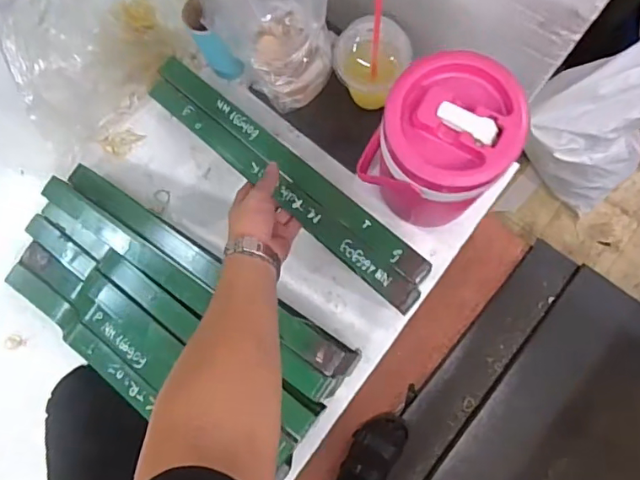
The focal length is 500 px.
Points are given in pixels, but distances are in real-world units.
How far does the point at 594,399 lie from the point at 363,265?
2.999 ft

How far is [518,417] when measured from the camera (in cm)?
119.3

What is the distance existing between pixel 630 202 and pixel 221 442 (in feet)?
4.72

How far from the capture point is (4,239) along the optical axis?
2.620 ft

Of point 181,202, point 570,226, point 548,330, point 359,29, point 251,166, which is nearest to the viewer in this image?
point 359,29

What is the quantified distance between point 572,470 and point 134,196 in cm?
114.2

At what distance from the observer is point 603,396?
3.940ft

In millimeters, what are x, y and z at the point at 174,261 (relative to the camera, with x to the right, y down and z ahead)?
(-187, 28, 651)

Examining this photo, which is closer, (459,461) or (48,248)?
(48,248)

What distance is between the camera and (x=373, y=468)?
1224 millimetres

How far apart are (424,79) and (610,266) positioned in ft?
3.94

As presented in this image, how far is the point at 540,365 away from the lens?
3.974ft

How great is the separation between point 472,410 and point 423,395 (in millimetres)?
122

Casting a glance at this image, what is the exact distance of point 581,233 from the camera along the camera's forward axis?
4.672ft

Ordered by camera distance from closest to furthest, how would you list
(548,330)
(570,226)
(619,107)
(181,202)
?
1. (181,202)
2. (619,107)
3. (548,330)
4. (570,226)

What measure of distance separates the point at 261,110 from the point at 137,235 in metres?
0.26

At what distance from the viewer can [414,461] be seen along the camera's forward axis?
1240 millimetres

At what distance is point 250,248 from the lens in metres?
0.52

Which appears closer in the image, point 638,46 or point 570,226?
point 638,46

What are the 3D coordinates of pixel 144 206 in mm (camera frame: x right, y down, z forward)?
(-257, -49, 740)

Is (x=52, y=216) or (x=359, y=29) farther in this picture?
(x=52, y=216)

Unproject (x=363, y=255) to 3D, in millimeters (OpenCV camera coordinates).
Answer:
(52, 18, 614)

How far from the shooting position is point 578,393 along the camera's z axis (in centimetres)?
120.2
